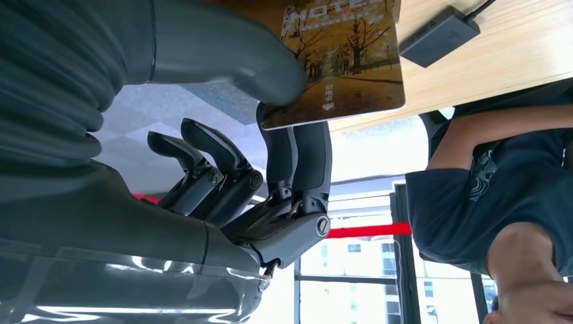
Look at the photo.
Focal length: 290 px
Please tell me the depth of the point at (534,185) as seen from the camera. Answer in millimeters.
The depth is 583 millimeters.
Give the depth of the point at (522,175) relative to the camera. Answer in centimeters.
60.1 centimeters, roughly.
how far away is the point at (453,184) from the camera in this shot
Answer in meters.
Roughly 0.637 meters.
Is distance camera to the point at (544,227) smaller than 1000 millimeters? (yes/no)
Yes.
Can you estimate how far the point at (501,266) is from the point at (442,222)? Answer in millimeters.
The distance is about 128 millimeters.
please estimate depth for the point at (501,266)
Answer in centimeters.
Around 57.2 centimeters.
